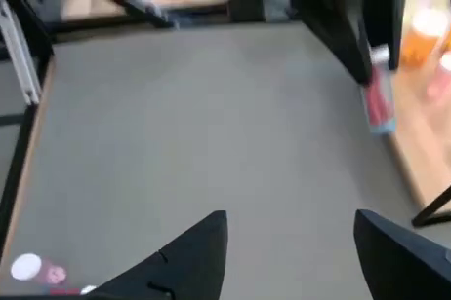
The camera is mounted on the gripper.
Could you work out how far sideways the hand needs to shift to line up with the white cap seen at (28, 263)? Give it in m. 0.264 left
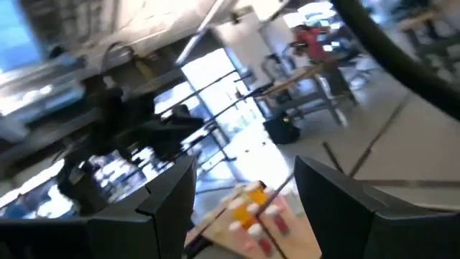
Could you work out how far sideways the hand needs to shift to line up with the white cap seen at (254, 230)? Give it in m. 0.040 right
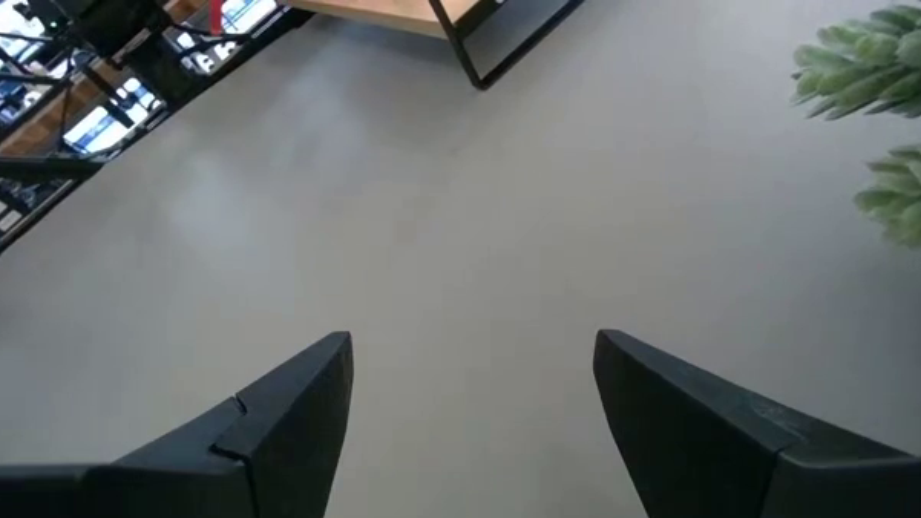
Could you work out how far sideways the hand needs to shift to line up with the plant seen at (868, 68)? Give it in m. 0.063 right
